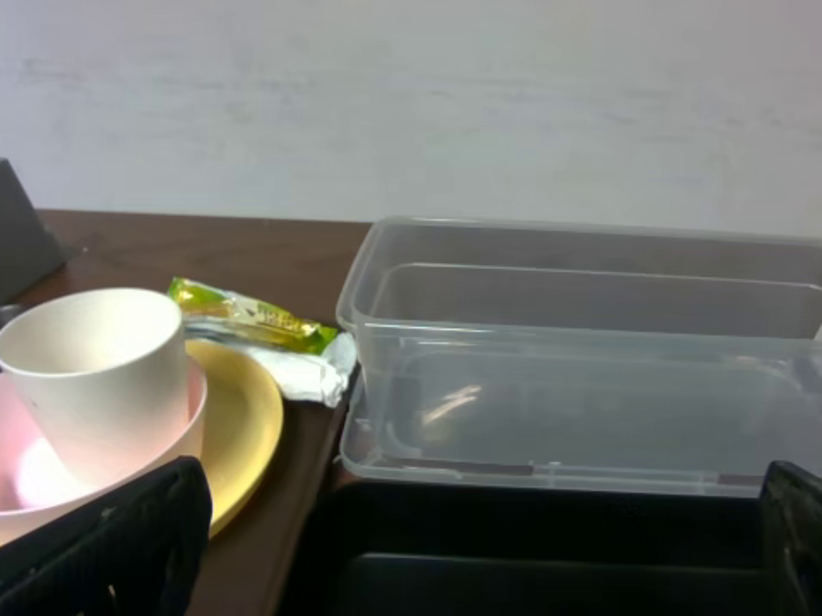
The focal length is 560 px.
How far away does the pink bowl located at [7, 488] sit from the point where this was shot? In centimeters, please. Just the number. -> 27.4
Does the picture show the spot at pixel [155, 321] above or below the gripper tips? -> above
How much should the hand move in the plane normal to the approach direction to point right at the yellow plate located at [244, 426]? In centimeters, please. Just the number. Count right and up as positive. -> [-13.3, -12.1]
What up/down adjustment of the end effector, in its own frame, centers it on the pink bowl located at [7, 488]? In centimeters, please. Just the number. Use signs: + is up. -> -12.6
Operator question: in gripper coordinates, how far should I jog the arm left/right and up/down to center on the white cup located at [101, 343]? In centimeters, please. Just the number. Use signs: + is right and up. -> [-19.1, -6.3]
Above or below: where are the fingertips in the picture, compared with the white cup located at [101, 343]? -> below
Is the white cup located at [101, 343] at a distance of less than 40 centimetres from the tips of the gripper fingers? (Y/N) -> Y
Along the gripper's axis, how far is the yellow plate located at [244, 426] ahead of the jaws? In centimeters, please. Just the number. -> 18.4
